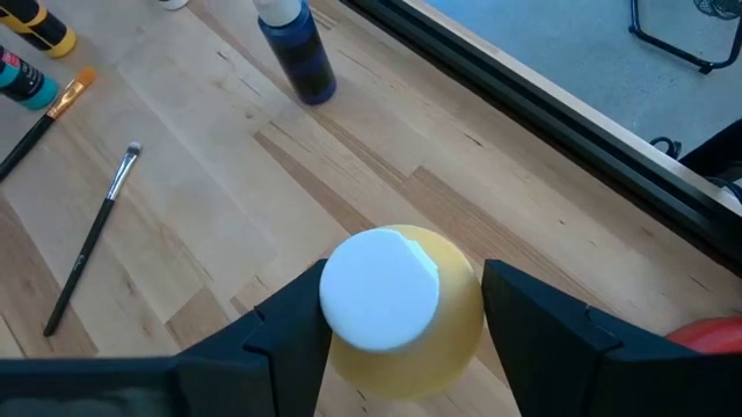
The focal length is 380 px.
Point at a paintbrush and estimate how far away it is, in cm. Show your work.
Location: (135, 148)
Edge pixels: (46, 335), (137, 143)
Size in the image = √((137 − 46)² + (335 − 143)²) = 212 px
Physical size ≈ 15.7 cm
Distance from the camera = focal length × physical size ÷ size in the image = 380 × 15.7 ÷ 212 = 28.1 cm
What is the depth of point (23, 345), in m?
0.268
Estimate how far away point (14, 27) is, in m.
0.325
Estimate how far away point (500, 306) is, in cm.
9.1
